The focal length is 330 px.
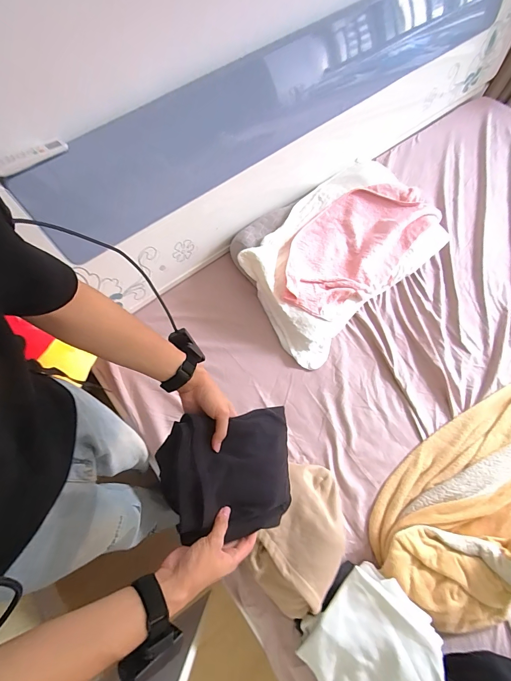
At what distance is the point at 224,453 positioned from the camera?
0.53 metres

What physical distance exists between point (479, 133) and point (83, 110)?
140.4cm

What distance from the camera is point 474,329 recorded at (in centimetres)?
101.5

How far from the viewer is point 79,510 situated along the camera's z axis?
57.2cm

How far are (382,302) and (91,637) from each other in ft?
3.29

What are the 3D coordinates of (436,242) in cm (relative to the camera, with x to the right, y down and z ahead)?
(58.0, -31.4, 105.2)

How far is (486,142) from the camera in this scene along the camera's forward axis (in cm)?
122.8

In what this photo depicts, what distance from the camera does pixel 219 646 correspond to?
3.769 feet

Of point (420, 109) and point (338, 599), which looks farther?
point (420, 109)

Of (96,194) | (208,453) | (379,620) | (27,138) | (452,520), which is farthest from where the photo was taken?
(96,194)

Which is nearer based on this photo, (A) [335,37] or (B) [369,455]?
(B) [369,455]

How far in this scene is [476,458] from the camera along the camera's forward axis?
836mm

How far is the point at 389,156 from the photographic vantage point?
48.37 inches

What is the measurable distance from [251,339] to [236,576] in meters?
0.61

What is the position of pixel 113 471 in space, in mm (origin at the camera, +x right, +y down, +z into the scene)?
(-318, 294, 736)

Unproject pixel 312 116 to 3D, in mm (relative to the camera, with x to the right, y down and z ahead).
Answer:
(235, -928, 1363)

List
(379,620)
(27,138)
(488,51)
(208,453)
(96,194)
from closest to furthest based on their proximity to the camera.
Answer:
(208,453), (27,138), (379,620), (96,194), (488,51)

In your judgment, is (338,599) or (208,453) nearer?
(208,453)

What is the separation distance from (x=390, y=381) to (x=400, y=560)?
1.433ft

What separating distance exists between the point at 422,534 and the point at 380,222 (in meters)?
0.86

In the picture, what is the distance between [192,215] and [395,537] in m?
0.93

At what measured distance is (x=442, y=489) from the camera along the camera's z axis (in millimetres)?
811

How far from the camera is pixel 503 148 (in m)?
1.21
